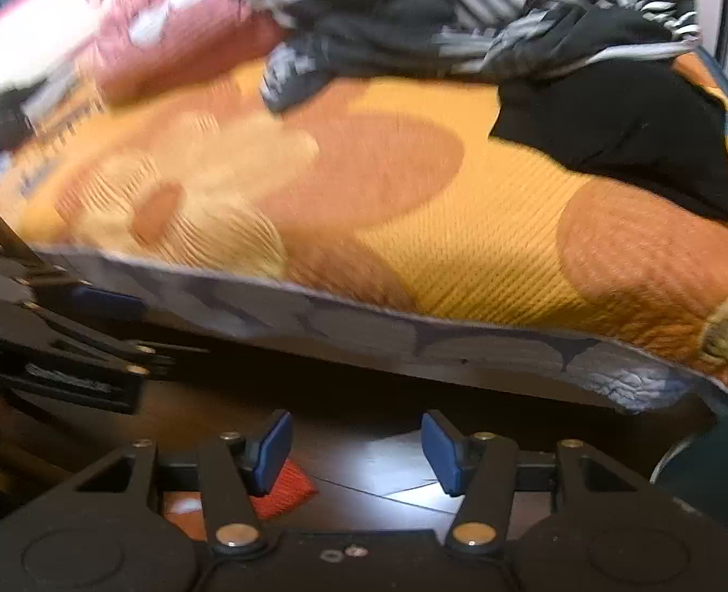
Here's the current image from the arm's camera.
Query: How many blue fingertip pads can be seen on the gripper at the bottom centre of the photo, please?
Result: Two pads
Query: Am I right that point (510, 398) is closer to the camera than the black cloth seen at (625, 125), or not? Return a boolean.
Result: False
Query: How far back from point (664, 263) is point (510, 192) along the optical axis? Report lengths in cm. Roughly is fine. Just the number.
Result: 5
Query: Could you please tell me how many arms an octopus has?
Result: An octopus has eight arms.
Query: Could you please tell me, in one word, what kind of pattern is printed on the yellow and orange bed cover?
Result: Floral
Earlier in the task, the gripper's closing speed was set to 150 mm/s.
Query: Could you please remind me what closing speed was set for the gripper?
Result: The gripper's closing speed was set to 150 mm/s.
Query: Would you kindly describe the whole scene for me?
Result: A bed with a brightly coloured cover has several dark garments and a pink item lying on top of it. Below it is a dark, shiny floor with a red item on it. Black gripper parts are visible along the bottom and at the left edge.
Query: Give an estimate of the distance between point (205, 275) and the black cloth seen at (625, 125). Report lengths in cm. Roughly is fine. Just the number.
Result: 39
